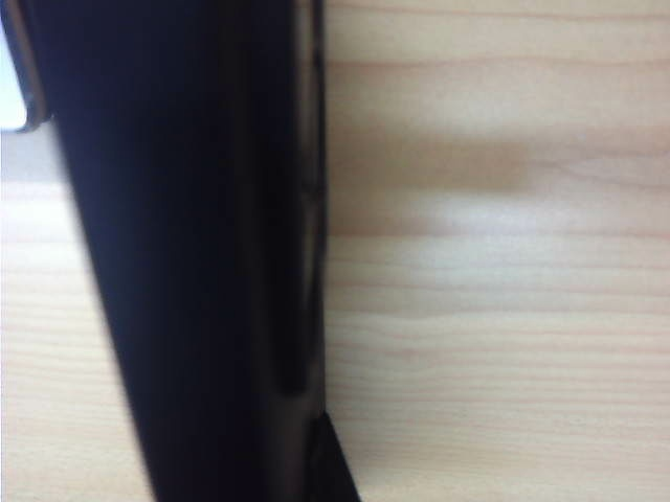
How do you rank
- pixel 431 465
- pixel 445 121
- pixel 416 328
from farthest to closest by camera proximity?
pixel 431 465
pixel 416 328
pixel 445 121

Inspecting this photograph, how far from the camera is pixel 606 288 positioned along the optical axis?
0.396 ft

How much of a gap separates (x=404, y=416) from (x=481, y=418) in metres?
0.023

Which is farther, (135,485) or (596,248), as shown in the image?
(135,485)

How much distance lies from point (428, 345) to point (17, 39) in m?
0.114

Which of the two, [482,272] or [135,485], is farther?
[135,485]

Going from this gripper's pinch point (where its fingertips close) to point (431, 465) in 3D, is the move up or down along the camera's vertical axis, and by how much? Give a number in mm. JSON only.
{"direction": "down", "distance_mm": 33}

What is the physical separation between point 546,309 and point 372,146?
63mm

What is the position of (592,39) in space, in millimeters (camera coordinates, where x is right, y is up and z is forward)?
(50, 42, 94)

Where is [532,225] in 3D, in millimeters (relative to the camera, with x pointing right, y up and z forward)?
(46, 6, 114)

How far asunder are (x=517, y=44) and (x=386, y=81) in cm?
2.7

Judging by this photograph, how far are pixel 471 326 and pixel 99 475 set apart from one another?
135mm

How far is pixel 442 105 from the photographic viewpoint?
10.2 cm

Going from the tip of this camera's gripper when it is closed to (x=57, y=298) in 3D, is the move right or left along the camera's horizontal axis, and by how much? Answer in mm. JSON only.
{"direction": "left", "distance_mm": 68}

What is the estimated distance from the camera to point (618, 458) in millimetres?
149

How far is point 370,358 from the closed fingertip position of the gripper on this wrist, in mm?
43

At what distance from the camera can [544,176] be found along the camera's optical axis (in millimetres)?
108

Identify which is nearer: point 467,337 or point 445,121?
point 445,121

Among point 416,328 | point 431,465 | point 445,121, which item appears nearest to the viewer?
point 445,121

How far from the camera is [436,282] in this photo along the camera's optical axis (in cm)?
12.2

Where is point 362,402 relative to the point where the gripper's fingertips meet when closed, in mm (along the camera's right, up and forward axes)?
(15, -8, 47)

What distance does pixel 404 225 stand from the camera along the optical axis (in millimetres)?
115

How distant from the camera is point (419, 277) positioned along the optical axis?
0.122 m

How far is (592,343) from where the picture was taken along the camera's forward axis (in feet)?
0.423

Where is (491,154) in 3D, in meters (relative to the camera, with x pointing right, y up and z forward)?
(0.033, 0.021, 0.106)

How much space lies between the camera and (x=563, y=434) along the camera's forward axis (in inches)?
5.71

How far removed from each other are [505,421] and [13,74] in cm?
14.8
